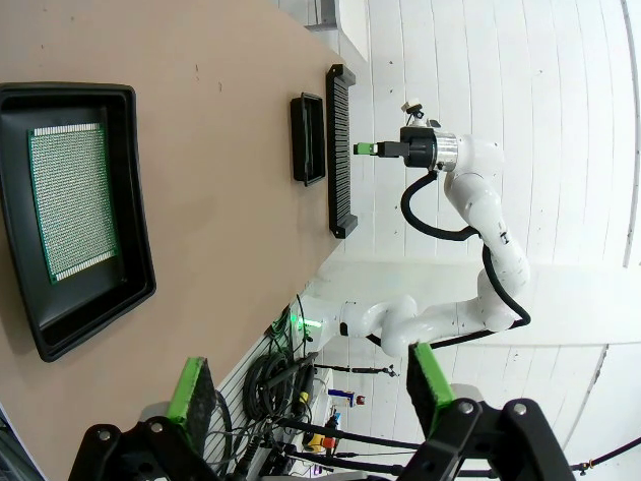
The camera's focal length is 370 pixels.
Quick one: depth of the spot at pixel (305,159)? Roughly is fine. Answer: 72 cm
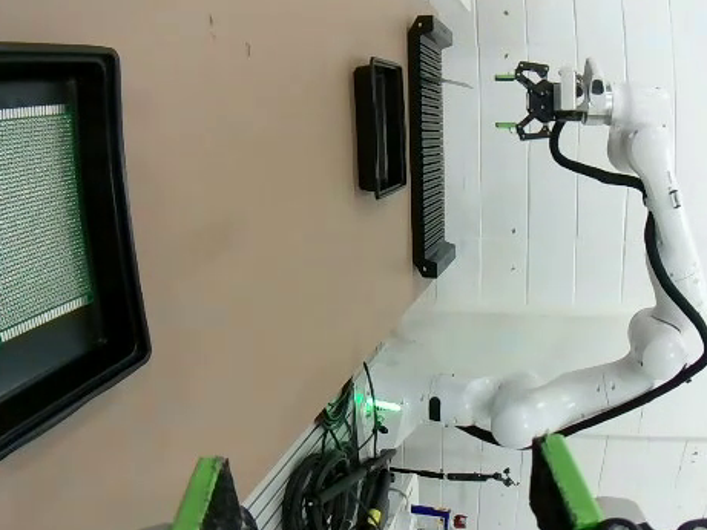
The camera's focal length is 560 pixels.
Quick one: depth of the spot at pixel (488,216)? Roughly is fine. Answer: 215 cm
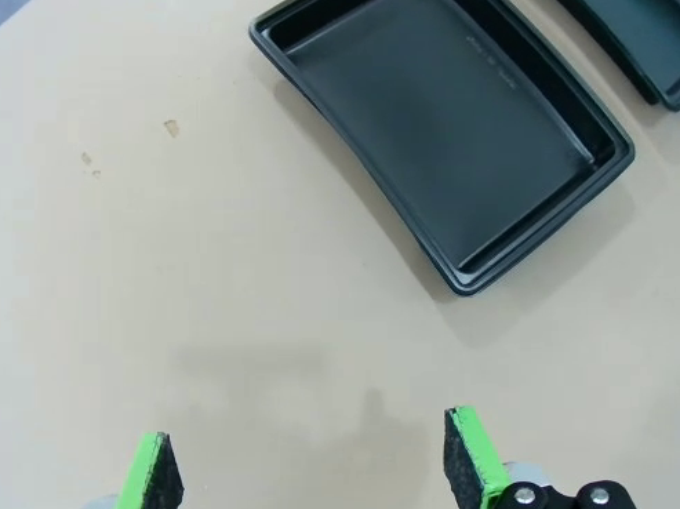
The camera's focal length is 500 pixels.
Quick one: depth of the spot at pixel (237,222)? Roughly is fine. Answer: 27 cm
